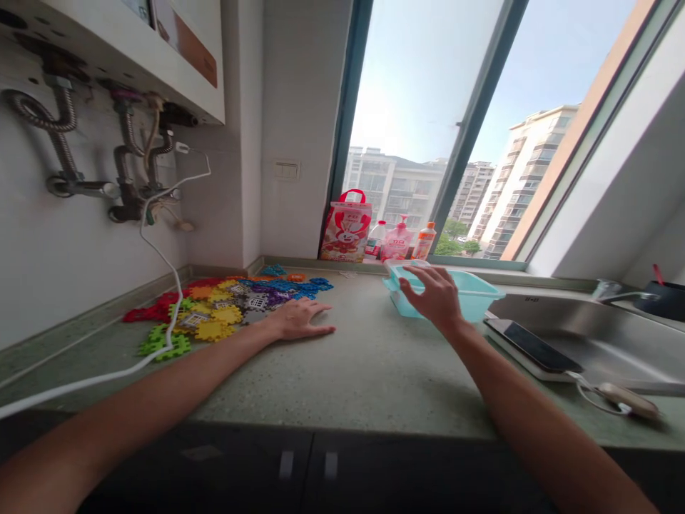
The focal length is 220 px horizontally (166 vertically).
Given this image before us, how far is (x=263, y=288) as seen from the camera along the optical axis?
0.583 meters

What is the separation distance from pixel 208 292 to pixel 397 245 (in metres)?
0.662

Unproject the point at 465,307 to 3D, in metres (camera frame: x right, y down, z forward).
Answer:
(0.325, 0.177, 0.619)

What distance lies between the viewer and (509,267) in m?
1.091

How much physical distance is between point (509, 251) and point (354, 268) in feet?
2.769

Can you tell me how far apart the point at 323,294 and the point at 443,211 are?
2.116ft

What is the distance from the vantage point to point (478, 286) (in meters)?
0.609

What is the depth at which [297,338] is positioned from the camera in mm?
430

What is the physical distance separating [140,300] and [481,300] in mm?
827

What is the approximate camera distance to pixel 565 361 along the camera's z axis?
41.8 centimetres

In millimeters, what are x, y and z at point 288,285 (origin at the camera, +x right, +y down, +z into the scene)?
(-164, 113, 652)

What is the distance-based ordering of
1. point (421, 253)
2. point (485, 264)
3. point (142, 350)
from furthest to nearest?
point (485, 264) → point (421, 253) → point (142, 350)

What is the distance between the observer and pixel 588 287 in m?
0.965

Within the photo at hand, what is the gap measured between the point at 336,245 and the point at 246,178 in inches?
15.72

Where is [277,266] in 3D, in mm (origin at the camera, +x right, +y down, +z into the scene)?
(-231, 43, 761)

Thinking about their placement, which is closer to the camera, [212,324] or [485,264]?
[212,324]

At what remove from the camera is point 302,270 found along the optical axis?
0.787 meters

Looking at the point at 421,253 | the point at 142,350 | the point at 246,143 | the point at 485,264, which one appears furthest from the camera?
the point at 485,264

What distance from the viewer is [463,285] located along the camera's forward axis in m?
0.654

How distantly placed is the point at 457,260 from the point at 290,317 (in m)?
0.945

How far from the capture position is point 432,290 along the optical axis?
1.312ft

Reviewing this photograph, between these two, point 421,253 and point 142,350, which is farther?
point 421,253

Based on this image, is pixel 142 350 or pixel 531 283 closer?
pixel 142 350
